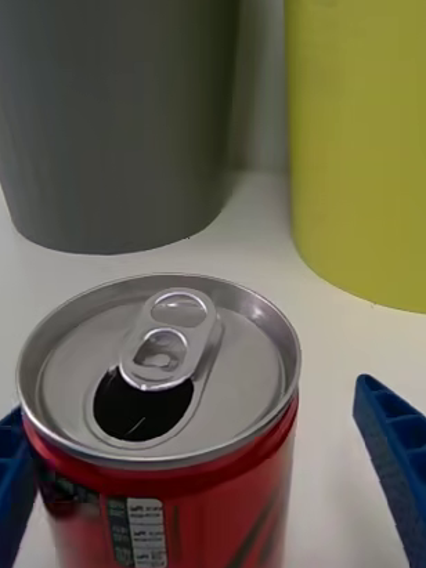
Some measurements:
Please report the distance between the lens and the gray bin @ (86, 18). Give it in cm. About 25.9 centimeters
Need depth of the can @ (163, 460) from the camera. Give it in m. About 0.082 meters
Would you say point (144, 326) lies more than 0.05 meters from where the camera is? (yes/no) Yes
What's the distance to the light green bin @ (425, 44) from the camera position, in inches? About 8.4 inches
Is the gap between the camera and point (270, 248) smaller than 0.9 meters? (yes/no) Yes
